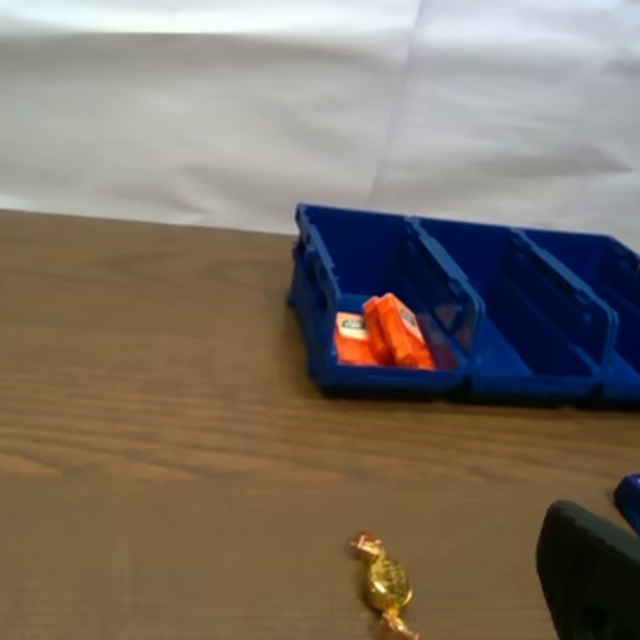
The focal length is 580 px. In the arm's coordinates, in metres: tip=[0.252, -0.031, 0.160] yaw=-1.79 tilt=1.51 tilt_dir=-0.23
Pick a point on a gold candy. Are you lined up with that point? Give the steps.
Gold candy: at (386, 578)
Spot straight below the gripper: below the picture
Gap right in the picture ≈ 0.082 m
Gap up in the picture ≈ 0.113 m
Picture right, in the arm's axes = (cos(yaw), sin(yaw)) = (cos(-1.79), sin(-1.79)) = (-0.217, -0.976)
Picture up, in the arm's axes = (-sin(yaw), cos(yaw)) = (0.976, -0.217)
Move = gap right × picture right + gap up × picture up = 0.082 × (-0.217, -0.976) + 0.113 × (0.976, -0.217) = (0.092, -0.105) m
New position = tip + move = (0.252, -0.031) + (0.092, -0.105) = (0.344, -0.136) m
Distance to move = √(0.092² + (-0.105)²) = 0.140 m
Lined up (within 0.02 m)? 0.140 ≥ 0.02, so no
